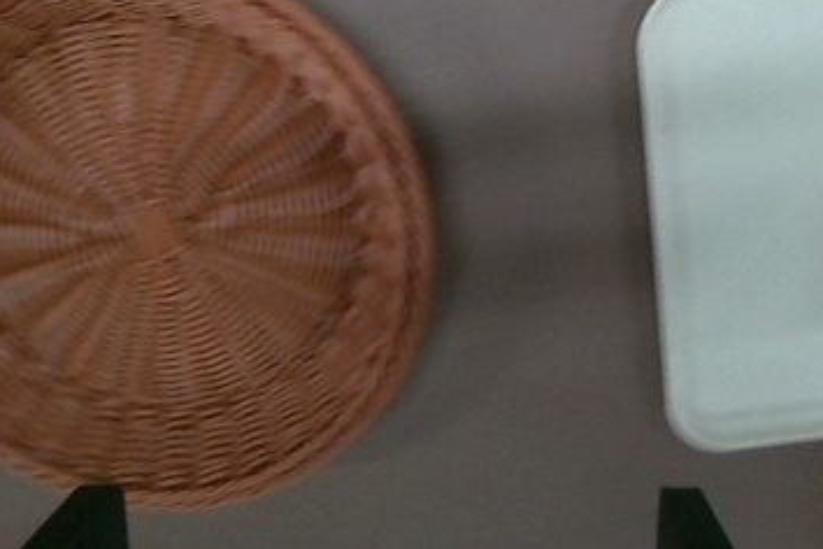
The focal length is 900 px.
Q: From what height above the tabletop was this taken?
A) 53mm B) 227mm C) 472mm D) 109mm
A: C
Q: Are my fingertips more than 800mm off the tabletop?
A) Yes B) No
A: B
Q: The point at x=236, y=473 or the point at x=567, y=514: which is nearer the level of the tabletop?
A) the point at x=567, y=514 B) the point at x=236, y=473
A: A
